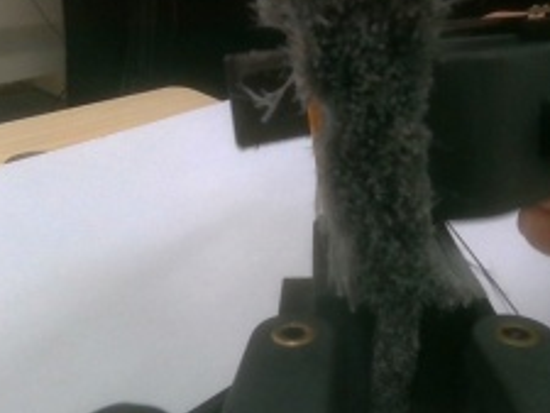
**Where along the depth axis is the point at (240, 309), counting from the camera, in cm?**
30.8

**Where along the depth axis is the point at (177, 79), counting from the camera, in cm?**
142.7

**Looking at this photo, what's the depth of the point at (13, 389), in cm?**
24.2

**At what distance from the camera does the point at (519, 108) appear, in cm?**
8.5

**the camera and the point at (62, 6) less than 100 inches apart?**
Yes

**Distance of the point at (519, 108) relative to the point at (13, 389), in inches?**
9.5

